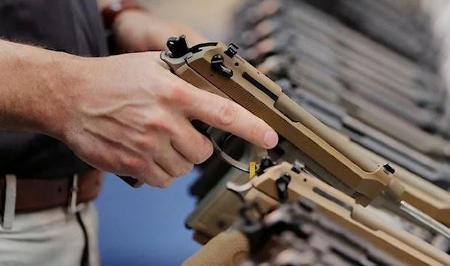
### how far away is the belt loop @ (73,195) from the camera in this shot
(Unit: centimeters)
Close to 152.6 cm.

